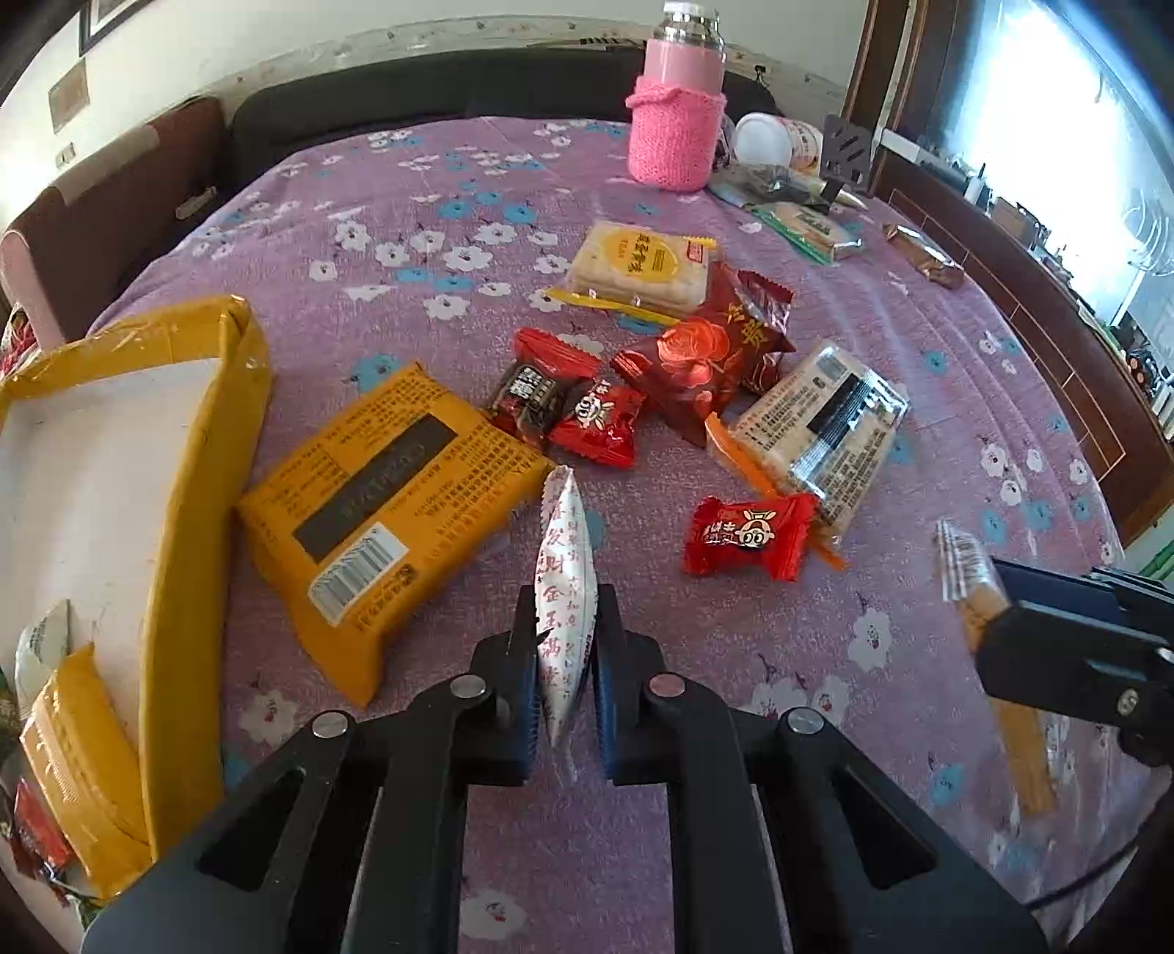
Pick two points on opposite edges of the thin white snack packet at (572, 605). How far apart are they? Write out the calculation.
True size ≈ 1.4 cm
Edge pixels: (536, 607), (597, 604)
Size in the image = √((597 - 536)² + (607 - 604)²) = 61 px
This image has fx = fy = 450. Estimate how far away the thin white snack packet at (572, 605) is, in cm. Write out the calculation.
Distance from the camera = focal length × true size / size in the image = 450 × 1.4 / 61 = 10.3 cm
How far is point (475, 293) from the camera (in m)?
0.21
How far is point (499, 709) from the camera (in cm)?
7.6
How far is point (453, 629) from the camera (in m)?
0.12
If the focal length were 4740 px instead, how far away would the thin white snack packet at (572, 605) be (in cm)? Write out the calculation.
Distance from the camera = focal length × true size / size in the image = 4740 × 1.4 / 61 = 108.8 cm
